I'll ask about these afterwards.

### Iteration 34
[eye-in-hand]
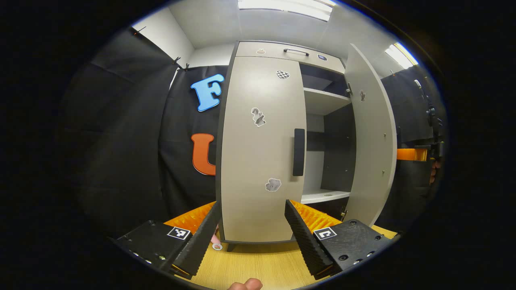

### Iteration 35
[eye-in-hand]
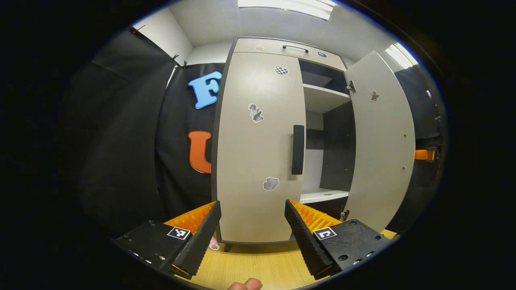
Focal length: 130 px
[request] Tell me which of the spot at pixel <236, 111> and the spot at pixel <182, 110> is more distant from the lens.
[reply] spot at pixel <182, 110>
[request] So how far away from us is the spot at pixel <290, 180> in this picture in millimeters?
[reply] 345
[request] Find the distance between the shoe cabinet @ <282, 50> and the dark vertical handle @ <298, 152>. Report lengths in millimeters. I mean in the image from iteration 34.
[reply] 471
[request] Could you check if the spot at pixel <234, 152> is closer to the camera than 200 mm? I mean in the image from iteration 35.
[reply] Nope
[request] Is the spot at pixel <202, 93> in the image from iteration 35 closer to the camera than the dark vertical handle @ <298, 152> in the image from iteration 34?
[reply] Nope
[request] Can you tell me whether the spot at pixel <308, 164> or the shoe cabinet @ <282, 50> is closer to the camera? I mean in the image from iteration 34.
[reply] shoe cabinet @ <282, 50>
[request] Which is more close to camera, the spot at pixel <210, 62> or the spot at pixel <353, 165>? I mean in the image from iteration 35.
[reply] spot at pixel <353, 165>
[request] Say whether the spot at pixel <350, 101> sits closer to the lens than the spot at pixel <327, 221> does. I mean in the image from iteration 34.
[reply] Nope
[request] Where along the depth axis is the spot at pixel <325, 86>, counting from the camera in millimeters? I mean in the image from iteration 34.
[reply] 518
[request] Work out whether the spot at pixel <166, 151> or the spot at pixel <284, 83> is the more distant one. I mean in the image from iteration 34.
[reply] spot at pixel <166, 151>
